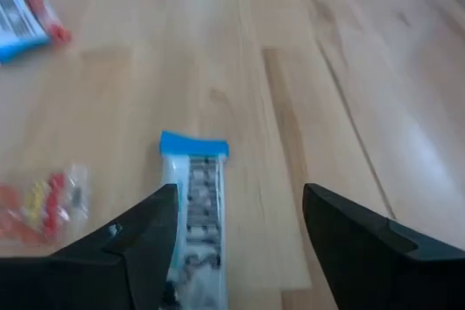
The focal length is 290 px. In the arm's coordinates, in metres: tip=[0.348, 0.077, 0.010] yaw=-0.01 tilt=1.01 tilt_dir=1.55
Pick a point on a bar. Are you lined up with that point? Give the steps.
Bar: pixel (197, 205)
Going straight down, the gripper lands at: (243, 222)
Error right in the picture ≈ -0.020 m
Error up in the picture ≈ 0.004 m
Picture right, in the arm's axes = (cos(yaw), sin(yaw)) = (cos(-0.01), sin(-0.01)) = (1.000, -0.010)
Picture up, in the arm's axes = (-sin(yaw), cos(yaw)) = (0.010, 1.000)
Move = error right · picture right + error up · picture up = -0.020 · (1.000, -0.010) + 0.004 · (0.010, 1.000) = (-0.020, 0.004) m
Target = tip + move = (0.348, 0.077) + (-0.020, 0.004) = (0.328, 0.081) m
Length of the move = √((-0.020)² + 0.004²) = 0.02040 m
Lined up (within 0.02 m)? 0.02040 ≥ 0.02, so no
